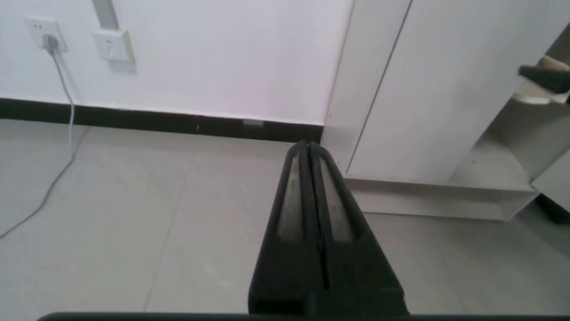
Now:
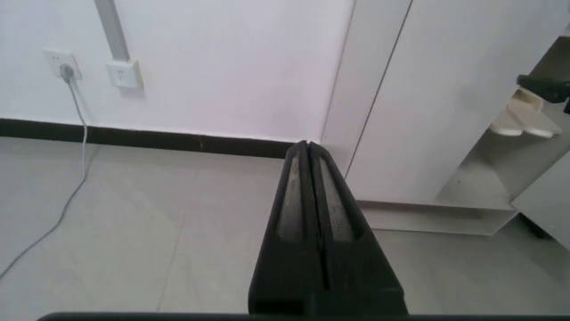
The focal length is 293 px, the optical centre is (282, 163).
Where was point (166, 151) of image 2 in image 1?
[159, 133]
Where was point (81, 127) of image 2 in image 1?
[68, 107]
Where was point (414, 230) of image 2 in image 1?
[426, 215]
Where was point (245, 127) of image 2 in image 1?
[244, 107]
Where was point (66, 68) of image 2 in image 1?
[49, 38]
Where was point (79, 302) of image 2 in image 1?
[62, 291]
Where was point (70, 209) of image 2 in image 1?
[55, 193]
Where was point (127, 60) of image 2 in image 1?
[116, 28]
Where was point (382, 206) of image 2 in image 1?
[391, 190]
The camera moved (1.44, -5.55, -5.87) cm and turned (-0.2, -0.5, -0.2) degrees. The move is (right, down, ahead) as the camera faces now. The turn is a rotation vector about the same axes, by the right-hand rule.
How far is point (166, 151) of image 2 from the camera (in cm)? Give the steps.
Same point in image 1: (159, 133)
Lens distortion: small
Corrected for the turn = (159, 133) rotated by (0.2, 0.5, 0.2) degrees = (162, 132)
Disparity in y = 132 - 151 = -19 px
Pixels from centre = 132 - 163 = -31 px
Depth = (focal length * move down - pixels from centre * move ahead) / disparity = (293 * (-5.55) - (-31) * (-5.87)) / (-19) = (-1626.15 - 181.97) / (-19) = -1808.12 / (-19) = 95.2 cm
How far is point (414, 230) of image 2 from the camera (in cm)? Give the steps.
Same point in image 1: (426, 215)
Lens distortion: small
Corrected for the turn = (426, 215) rotated by (0.2, 0.5, 0.2) degrees = (429, 215)
Disparity in x = 429 - 414 = 15 px
Pixels from centre = 429 - 282 = 147 px
Depth = (focal length * move right - pixels from centre * move ahead) / disparity = (293 * 1.44 - 147 * (-5.87)) / 15 = (421.92 - (-862.89)) / 15 = 1284.81 / 15 = 85.7 cm
